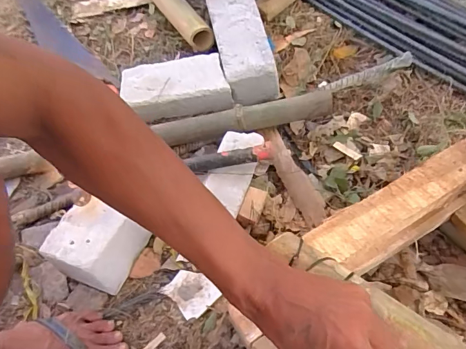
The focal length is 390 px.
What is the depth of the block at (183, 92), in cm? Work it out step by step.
Edges: (120, 96), (225, 77)
True size ≈ 21.1 cm
Apparent size = √((225 - 120)² + (96 - 77)²) = 107 px
Depth = focal length × true size / apparent size = 390 × 21.1 / 107 = 76.9 cm
